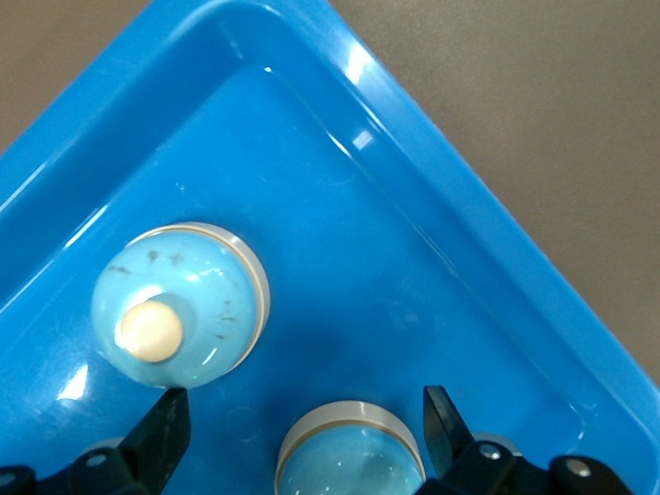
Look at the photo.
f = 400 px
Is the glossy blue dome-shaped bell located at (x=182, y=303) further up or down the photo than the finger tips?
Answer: up
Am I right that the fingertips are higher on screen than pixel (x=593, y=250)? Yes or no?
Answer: no
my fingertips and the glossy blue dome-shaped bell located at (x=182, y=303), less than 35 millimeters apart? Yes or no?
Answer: no
